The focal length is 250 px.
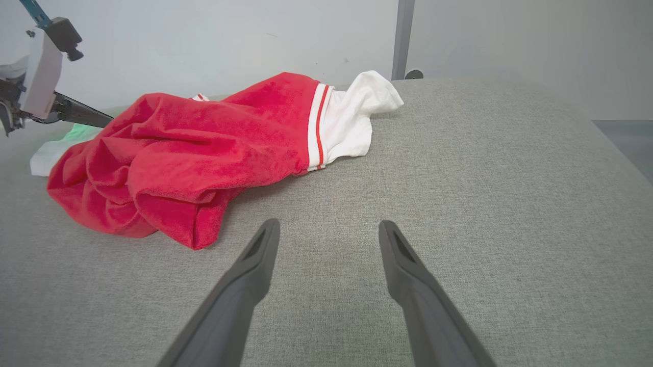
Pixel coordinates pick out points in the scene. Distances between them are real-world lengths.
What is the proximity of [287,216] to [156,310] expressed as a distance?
121 mm

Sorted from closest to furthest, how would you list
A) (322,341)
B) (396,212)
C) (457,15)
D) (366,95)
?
(322,341) → (396,212) → (366,95) → (457,15)

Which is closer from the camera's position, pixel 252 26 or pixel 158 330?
pixel 158 330

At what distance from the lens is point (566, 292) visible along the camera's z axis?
0.171 meters

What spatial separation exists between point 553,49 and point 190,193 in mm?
748

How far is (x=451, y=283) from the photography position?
180mm

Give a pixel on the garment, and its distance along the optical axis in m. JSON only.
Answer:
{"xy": [194, 148], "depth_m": 0.195}

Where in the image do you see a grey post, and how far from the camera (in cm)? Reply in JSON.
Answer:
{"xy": [402, 35], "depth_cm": 50.8}

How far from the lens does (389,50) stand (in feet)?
1.731

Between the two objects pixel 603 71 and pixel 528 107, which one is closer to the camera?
pixel 528 107

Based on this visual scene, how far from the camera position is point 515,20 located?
48.8 cm

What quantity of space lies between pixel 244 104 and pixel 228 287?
0.255 m

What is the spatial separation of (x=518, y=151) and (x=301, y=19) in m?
0.440

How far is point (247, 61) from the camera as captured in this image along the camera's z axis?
55.0 centimetres

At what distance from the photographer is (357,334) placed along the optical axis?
0.167 meters

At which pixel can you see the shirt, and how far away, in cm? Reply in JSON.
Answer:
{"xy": [265, 136], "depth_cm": 23.9}

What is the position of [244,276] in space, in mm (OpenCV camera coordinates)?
(-25, 29, 78)

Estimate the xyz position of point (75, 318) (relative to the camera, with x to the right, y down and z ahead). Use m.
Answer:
(-0.196, 0.106, 0.189)

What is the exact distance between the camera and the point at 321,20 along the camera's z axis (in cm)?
48.6

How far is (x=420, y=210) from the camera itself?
0.720ft
